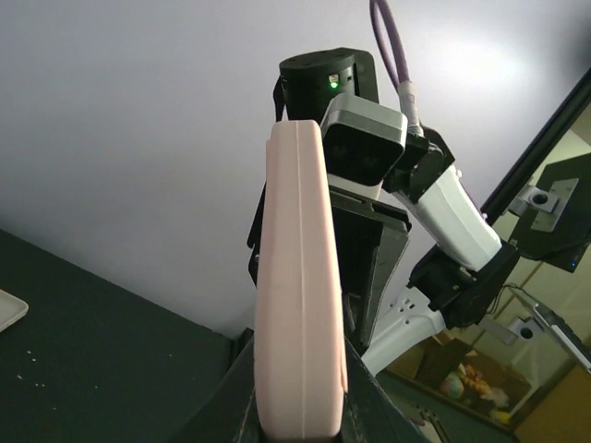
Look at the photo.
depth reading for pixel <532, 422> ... 294.5 centimeters
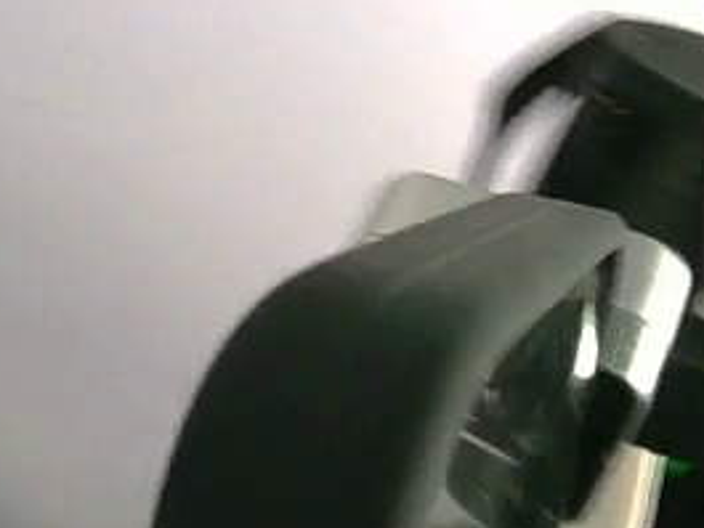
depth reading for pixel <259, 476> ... 6.8 centimeters
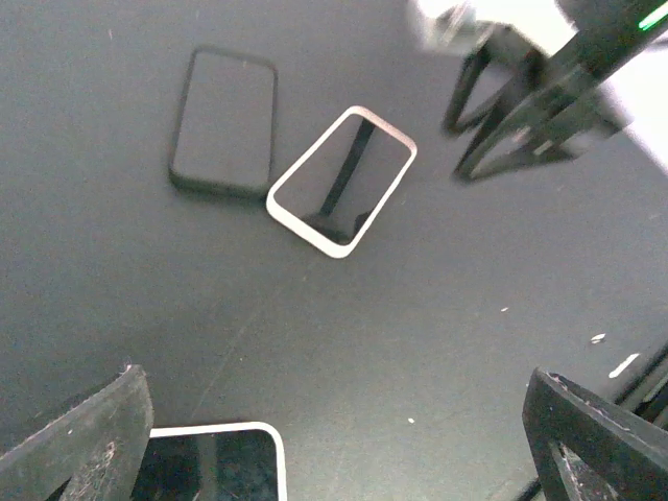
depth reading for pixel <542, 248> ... 38.6 centimeters
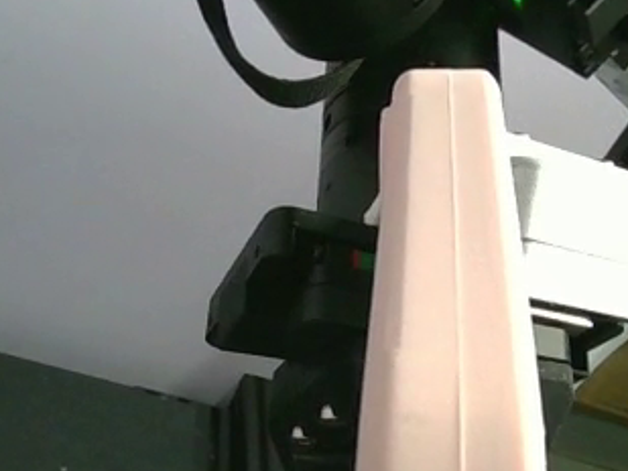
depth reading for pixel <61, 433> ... 61.7 centimeters
